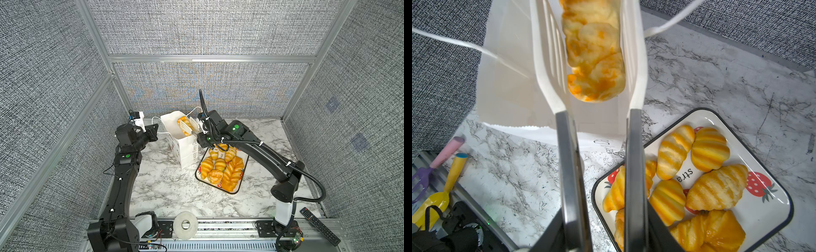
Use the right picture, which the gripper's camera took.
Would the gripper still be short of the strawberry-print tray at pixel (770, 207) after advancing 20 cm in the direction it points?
no
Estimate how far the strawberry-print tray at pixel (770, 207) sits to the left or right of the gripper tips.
34.1 cm to the right
